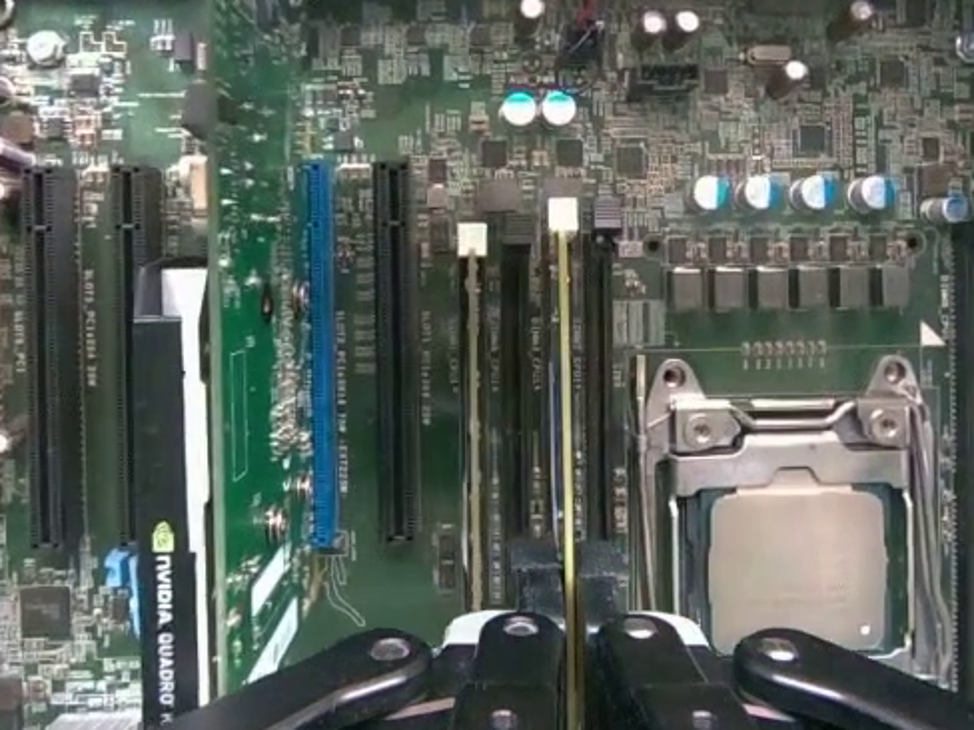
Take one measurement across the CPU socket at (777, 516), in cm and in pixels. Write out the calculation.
Real span ≈ 6.8 cm
Endpoints: (644, 519), (917, 514)
Apparent span = √((917 - 644)² + (519 - 514)²) = 273 px
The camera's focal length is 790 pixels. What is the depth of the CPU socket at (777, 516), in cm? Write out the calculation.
Distance = focal length × real span / apparent span = 790 × 6.8 / 273 = 19.7 cm
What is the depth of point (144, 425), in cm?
12.3
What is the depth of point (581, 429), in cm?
19.3
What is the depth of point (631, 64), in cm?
19.5
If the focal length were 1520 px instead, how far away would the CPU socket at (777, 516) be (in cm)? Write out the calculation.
Distance = focal length × real span / apparent span = 1520 × 6.8 / 273 = 37.9 cm
